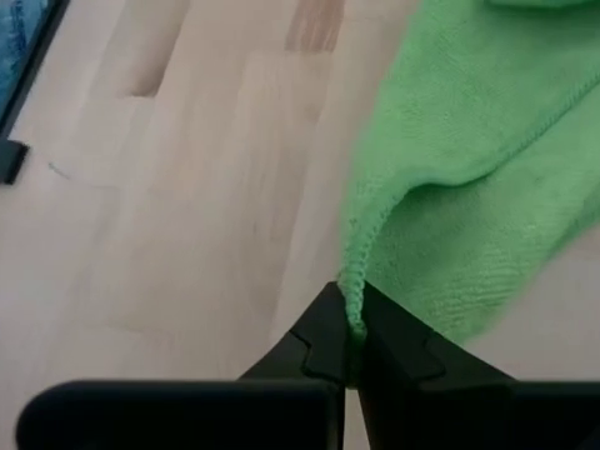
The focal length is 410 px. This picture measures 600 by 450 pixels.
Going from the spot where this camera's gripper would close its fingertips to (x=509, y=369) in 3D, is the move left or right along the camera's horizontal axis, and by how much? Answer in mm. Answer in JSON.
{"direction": "right", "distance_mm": 63}

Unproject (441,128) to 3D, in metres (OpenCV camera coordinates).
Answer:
(0.061, -0.041, 0.172)

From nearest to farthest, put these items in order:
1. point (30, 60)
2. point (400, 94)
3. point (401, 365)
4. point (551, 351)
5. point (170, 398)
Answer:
point (170, 398) < point (401, 365) < point (551, 351) < point (400, 94) < point (30, 60)

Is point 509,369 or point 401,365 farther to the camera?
point 509,369

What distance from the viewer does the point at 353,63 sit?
198mm

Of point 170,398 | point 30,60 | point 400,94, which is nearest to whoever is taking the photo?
point 170,398

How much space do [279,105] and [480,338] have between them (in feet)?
0.451

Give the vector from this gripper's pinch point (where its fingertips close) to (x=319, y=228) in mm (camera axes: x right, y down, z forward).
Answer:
(-3, -18, 68)

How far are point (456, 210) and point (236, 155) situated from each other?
105 millimetres

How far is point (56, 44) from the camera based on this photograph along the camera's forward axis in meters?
0.257

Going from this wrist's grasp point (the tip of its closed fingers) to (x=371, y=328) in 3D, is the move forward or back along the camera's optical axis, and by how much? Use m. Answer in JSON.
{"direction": "back", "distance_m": 0.030}

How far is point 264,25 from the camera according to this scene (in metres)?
0.219

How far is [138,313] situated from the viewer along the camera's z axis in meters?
0.187

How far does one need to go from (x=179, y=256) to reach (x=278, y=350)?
0.133 meters

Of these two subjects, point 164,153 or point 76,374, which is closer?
point 76,374

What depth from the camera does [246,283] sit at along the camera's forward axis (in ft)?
0.584

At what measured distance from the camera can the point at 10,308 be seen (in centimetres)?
20.5

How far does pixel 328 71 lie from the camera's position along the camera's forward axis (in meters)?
0.200

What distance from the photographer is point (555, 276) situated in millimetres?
148

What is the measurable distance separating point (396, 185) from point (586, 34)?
4.05 inches

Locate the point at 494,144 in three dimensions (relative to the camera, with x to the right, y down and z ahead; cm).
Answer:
(7.9, -3.3, 16.4)

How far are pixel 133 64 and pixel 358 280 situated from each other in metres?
0.205

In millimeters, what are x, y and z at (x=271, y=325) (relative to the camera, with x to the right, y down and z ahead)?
(-12, 42, 169)

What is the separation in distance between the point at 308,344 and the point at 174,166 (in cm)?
15.9

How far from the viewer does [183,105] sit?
21.7 cm

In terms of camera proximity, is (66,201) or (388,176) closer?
(388,176)

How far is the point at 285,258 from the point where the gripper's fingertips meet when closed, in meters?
0.070
